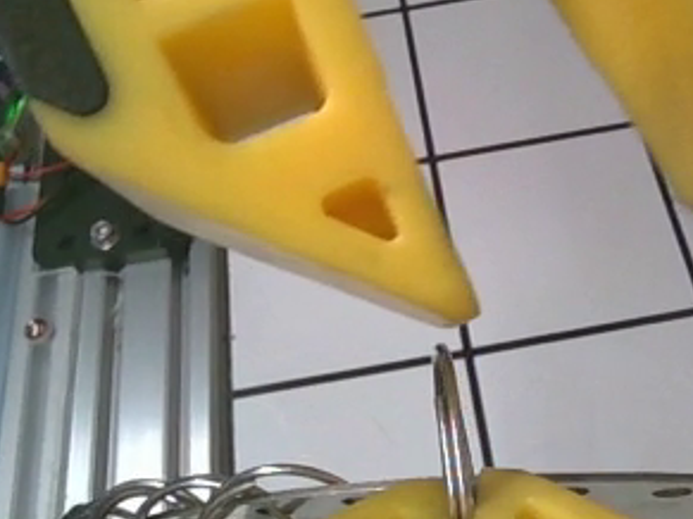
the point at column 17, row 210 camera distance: 45.3 cm
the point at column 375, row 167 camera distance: 7.7 cm
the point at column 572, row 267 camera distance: 39.9 cm
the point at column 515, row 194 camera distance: 42.2 cm
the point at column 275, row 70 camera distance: 8.5 cm
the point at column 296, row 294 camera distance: 41.6 cm
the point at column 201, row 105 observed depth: 8.4 cm
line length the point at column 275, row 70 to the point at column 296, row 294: 33.3 cm
